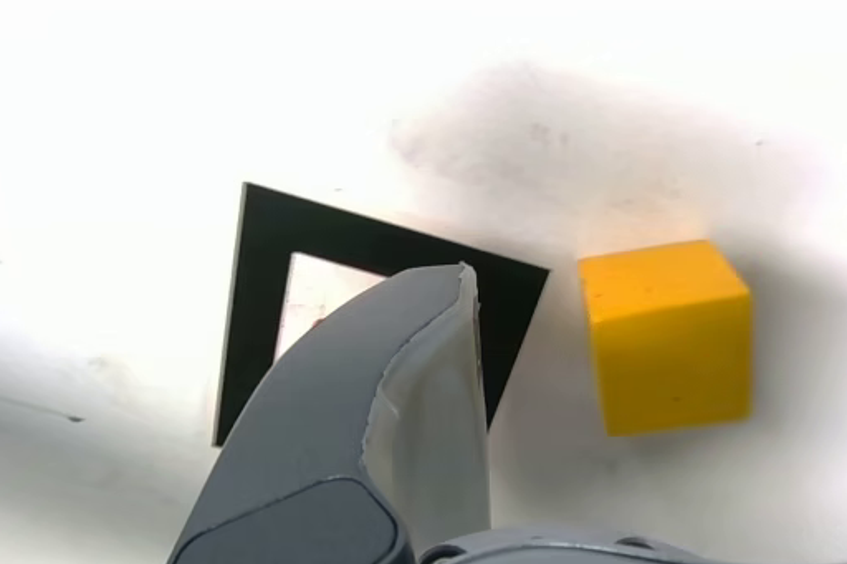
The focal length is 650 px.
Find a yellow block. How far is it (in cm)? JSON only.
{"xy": [667, 306], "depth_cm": 16.4}
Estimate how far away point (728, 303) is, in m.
0.161
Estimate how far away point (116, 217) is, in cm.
20.2
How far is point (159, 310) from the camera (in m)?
0.217
